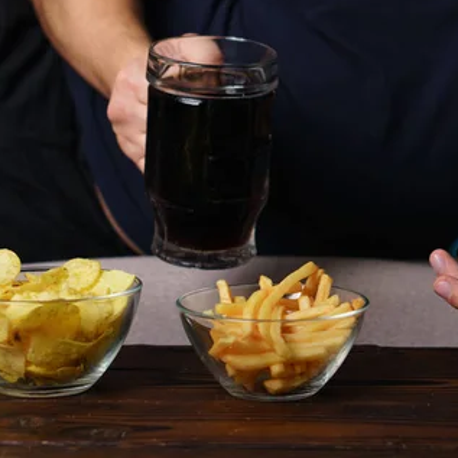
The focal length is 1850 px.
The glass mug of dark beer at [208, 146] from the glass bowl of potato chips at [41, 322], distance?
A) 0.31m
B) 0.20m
B
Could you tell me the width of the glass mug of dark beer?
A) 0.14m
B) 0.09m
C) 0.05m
B
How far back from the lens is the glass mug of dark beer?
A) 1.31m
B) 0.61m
A
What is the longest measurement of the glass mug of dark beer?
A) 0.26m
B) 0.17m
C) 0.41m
B
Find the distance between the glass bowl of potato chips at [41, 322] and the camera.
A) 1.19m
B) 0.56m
A
